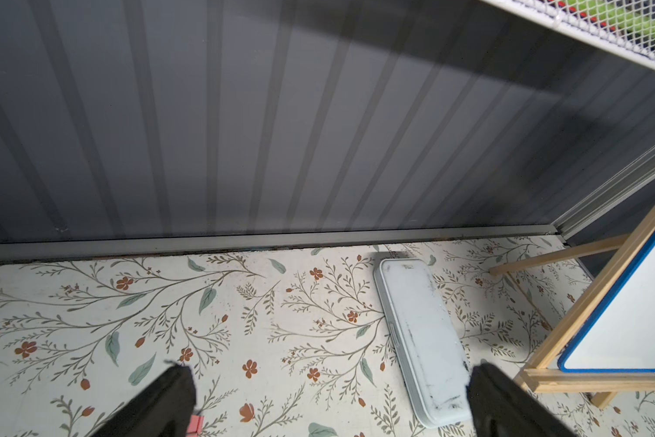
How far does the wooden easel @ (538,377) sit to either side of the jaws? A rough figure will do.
Best guess: 0.24 meters right.

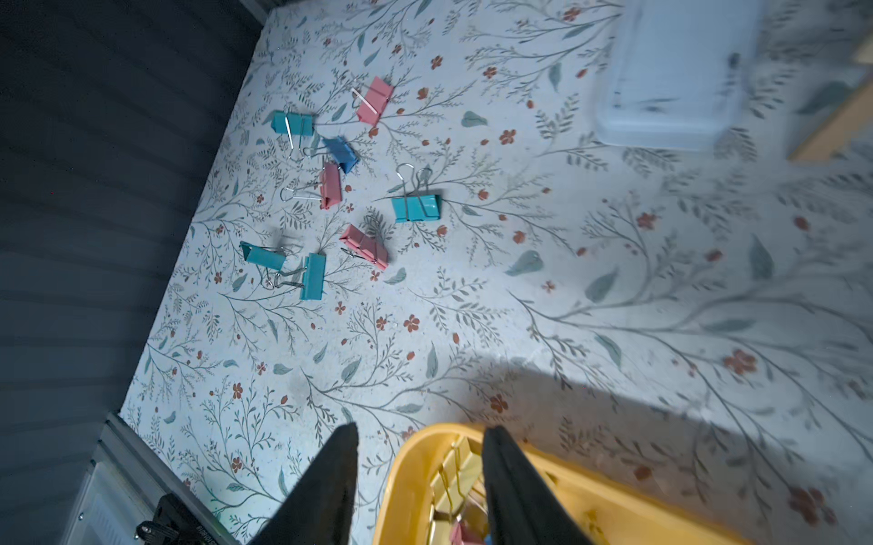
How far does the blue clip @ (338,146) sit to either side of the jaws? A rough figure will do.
Best guess: 0.11 meters left.

